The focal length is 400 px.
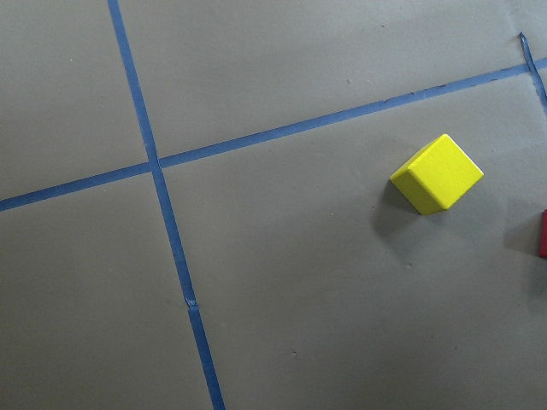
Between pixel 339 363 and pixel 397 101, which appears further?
pixel 397 101

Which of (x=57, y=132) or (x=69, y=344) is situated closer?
(x=69, y=344)

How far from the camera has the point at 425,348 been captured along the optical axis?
14.55 inches

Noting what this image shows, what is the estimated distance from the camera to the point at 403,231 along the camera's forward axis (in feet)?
1.259

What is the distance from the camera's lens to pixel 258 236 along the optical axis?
1.227 ft

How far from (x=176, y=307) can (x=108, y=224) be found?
10.0 cm

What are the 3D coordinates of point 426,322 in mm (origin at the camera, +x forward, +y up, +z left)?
(373, -108, -143)

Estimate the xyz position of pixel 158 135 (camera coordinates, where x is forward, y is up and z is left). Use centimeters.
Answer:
(38.1, 6.9, 11.0)

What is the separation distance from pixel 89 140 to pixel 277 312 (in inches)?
9.41

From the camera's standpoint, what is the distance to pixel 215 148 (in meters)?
0.384

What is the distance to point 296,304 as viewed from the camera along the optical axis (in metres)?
0.368

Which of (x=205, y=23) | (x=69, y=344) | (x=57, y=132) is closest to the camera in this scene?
(x=69, y=344)

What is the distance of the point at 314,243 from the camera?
1.236 feet

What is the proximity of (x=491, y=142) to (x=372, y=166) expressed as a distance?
0.418ft

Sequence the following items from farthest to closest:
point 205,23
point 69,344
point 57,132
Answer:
1. point 205,23
2. point 57,132
3. point 69,344

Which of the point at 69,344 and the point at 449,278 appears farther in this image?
the point at 449,278

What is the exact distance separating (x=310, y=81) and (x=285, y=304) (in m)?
0.220

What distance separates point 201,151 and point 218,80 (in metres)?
0.074

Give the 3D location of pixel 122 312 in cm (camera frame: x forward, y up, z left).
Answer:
(35.6, -9.4, 13.6)

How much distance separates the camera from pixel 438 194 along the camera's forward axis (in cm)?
34.0

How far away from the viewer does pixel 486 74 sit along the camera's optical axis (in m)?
0.412

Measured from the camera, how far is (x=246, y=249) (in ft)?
1.219

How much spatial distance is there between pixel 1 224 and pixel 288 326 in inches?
10.93
